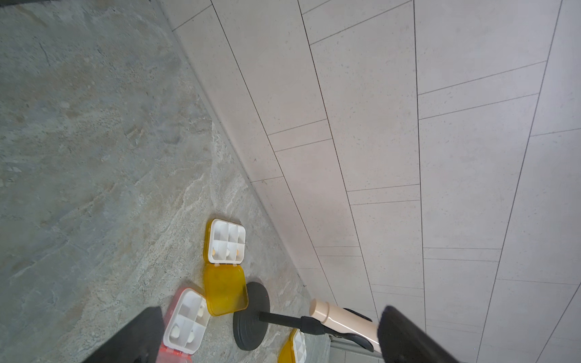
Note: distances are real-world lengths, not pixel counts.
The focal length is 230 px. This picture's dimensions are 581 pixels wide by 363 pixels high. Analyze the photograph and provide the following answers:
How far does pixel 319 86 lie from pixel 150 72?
0.248 m

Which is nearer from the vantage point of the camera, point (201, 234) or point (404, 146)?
point (201, 234)

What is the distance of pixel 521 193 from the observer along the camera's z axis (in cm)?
39.3

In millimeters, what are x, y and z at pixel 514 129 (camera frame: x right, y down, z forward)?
(304, -67, 343)

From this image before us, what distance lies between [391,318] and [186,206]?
0.304 metres

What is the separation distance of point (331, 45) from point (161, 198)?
12.09 inches

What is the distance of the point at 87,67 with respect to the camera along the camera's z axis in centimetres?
22.8

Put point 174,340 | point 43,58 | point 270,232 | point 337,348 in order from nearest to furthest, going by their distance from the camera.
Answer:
point 43,58
point 174,340
point 270,232
point 337,348

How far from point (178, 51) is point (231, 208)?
26.3 centimetres

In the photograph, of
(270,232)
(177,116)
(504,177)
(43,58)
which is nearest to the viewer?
(43,58)

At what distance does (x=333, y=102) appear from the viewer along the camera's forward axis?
14.83 inches

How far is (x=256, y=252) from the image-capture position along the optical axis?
1.567 feet

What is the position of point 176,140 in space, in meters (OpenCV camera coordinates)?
(-0.171, -0.056, 0.324)

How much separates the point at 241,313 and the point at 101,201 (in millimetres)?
282

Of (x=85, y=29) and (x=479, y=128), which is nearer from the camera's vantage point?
(x=85, y=29)

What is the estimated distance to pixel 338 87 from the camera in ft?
1.185

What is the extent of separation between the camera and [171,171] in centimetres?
30.7

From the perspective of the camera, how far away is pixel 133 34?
0.284 meters

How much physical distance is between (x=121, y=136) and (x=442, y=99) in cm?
42.2

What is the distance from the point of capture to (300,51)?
13.52 inches

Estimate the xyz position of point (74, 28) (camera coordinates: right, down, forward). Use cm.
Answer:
(-22.9, -15.1, 22.2)

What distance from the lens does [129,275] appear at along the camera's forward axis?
239 mm

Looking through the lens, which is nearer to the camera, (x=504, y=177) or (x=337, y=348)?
(x=504, y=177)
